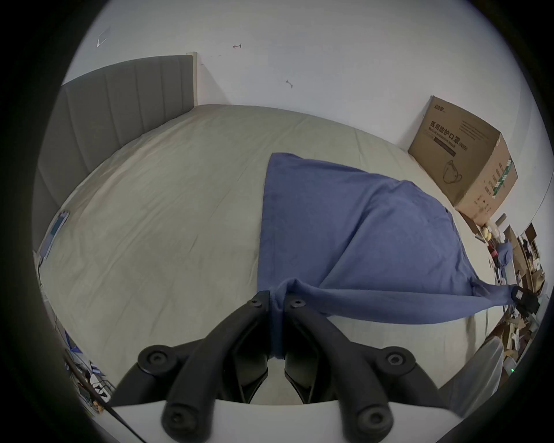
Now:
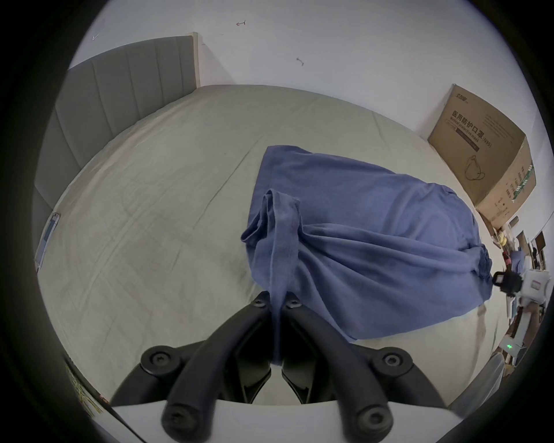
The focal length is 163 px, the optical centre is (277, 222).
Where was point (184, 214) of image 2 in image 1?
[200, 210]
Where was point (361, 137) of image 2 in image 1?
[342, 152]
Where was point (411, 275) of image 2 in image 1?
[383, 253]
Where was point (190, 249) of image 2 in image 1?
[207, 234]
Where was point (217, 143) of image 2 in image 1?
[222, 157]
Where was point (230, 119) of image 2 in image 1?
[230, 137]
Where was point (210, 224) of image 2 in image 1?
[222, 217]
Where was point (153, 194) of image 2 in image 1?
[171, 195]
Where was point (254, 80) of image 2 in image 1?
[248, 100]
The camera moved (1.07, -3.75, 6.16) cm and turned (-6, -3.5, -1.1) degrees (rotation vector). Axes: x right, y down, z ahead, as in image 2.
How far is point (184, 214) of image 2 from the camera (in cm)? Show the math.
Match in image 1: (200, 210)
Lens distortion: too large to triangulate
Estimated depth ≈ 18.8 cm
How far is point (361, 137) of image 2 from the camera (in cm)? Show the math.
Match in image 1: (342, 152)
Lens distortion: too large to triangulate
Estimated depth ≈ 38.3 cm
